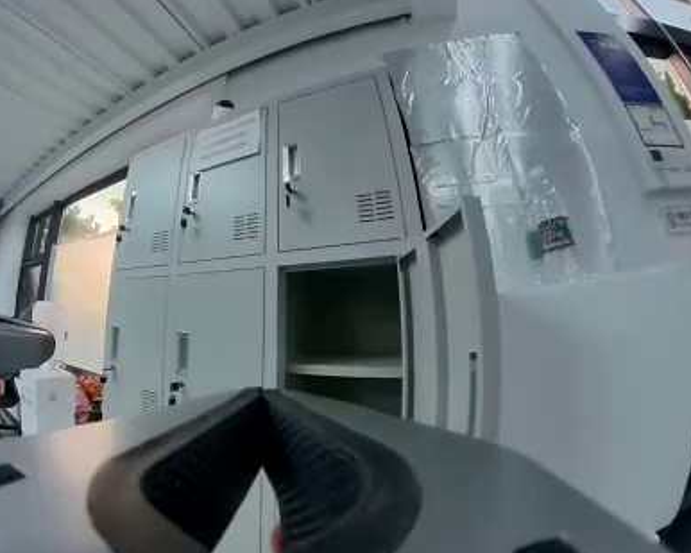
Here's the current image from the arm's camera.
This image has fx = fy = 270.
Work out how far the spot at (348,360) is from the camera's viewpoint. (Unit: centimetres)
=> Around 63.0cm.
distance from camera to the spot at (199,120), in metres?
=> 1.428m from the camera.
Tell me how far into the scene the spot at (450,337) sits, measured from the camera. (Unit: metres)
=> The depth is 0.342m.
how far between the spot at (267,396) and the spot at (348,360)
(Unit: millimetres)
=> Approximately 547mm.
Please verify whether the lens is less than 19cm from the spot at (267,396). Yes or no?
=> Yes.
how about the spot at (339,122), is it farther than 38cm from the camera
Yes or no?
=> Yes.
